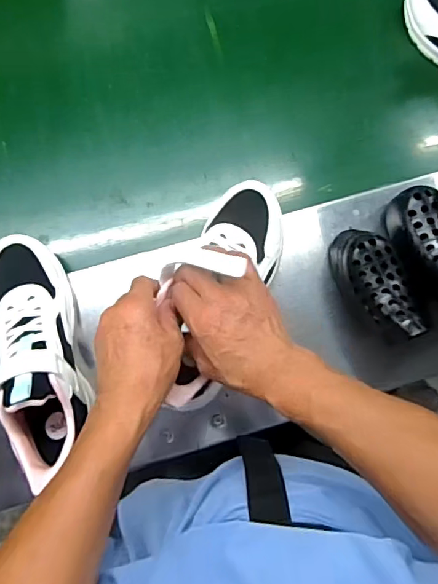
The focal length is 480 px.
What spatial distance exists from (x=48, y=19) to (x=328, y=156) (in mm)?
459

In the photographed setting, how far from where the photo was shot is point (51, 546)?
349 millimetres

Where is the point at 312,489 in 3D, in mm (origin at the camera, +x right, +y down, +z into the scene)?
(75, 155, 447)

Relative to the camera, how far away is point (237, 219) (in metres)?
0.558

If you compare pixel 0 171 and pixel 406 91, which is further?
pixel 406 91

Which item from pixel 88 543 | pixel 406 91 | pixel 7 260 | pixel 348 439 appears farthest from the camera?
pixel 406 91

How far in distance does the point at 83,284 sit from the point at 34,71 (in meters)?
0.320

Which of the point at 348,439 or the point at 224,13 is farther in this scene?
the point at 224,13

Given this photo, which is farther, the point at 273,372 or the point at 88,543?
the point at 273,372

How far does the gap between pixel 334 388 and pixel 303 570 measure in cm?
12.9

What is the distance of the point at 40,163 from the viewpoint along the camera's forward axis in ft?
2.076

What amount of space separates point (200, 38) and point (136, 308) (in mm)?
443

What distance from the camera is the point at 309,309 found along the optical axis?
2.053ft

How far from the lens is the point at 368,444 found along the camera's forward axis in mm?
396

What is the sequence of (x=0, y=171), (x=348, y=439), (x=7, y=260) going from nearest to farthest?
1. (x=348, y=439)
2. (x=7, y=260)
3. (x=0, y=171)

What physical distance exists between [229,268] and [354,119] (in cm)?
37.0

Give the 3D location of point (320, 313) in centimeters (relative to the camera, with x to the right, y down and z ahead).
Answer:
(12.5, 1.9, 63.1)

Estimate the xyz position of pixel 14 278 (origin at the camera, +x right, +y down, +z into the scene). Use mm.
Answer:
(-231, -19, 538)

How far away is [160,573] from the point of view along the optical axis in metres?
0.377

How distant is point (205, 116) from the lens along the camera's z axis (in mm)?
649

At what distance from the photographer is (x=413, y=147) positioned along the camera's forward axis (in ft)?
2.216

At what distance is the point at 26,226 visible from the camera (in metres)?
0.621

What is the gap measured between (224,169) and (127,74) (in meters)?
0.200
